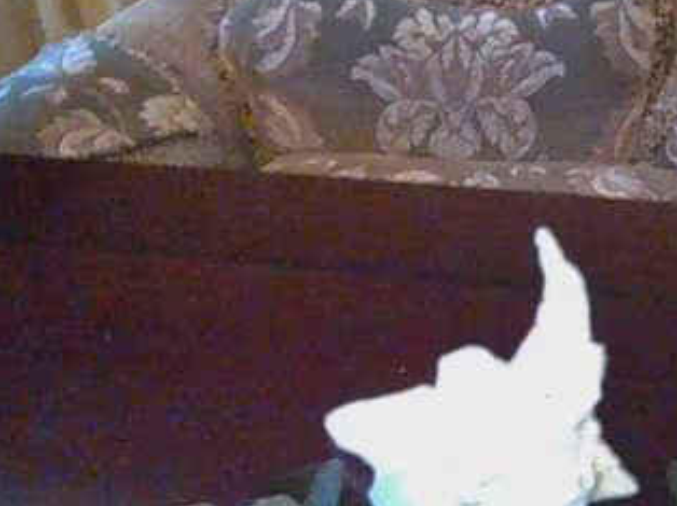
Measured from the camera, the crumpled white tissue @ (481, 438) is 20.7 centimeters away.
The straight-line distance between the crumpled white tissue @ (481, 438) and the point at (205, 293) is 15.0 centimeters.
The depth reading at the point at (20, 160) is 44.8 centimeters.
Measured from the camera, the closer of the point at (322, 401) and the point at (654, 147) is the point at (322, 401).
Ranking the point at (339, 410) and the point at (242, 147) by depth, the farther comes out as the point at (242, 147).
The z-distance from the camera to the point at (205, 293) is 32.7 centimeters.
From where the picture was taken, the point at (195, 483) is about 24.6 centimeters away.
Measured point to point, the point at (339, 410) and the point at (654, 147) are 108.2 centimeters apart.
